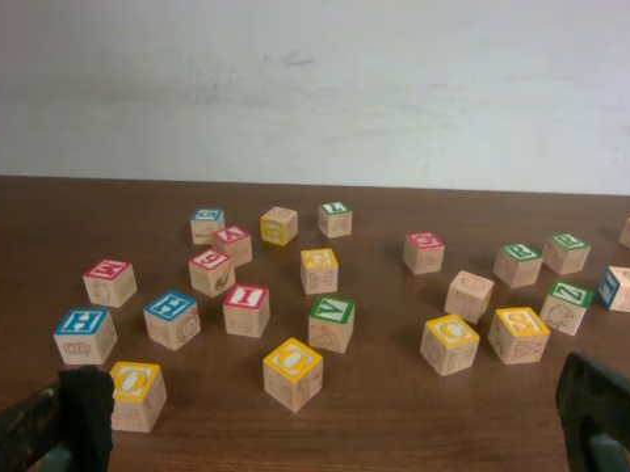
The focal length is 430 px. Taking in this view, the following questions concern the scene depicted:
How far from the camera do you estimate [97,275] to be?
1.247ft

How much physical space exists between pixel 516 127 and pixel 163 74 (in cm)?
48.6

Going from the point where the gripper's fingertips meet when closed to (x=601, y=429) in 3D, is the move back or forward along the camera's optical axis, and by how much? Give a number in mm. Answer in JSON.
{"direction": "back", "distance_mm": 22}

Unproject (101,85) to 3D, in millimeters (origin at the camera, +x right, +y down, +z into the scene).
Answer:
(-291, -205, 583)

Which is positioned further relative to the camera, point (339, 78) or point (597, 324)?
point (339, 78)

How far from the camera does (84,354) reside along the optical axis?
1.050 feet

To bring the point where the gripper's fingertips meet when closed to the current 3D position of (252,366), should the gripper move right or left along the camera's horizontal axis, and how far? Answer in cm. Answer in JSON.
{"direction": "left", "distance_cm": 4.8}

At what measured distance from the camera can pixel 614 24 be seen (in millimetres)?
515

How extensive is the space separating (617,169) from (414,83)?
1.079 feet

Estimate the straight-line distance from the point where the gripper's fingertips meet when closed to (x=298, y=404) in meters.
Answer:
0.213

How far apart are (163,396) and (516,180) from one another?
55.2cm

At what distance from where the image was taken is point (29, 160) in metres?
0.646

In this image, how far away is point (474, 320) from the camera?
1.219 feet

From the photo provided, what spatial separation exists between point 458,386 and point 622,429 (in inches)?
10.38

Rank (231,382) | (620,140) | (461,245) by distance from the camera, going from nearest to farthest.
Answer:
(231,382) < (461,245) < (620,140)

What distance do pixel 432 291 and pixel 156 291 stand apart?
0.871ft

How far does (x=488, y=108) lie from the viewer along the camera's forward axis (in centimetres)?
57.1

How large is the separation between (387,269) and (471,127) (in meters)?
0.272

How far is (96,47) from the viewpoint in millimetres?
560

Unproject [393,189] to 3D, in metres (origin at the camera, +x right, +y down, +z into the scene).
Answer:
(0.116, -0.069, 0.629)

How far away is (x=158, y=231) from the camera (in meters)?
0.513

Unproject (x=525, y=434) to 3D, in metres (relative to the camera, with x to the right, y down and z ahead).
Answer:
(0.139, 0.131, 0.276)

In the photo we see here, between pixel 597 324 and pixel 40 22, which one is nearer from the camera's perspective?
pixel 597 324

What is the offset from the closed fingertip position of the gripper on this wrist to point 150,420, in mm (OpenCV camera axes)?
(-107, 86, 181)

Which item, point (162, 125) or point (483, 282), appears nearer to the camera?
point (483, 282)

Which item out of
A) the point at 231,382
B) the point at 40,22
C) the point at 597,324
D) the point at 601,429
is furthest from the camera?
the point at 40,22

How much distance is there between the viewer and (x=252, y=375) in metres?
0.319
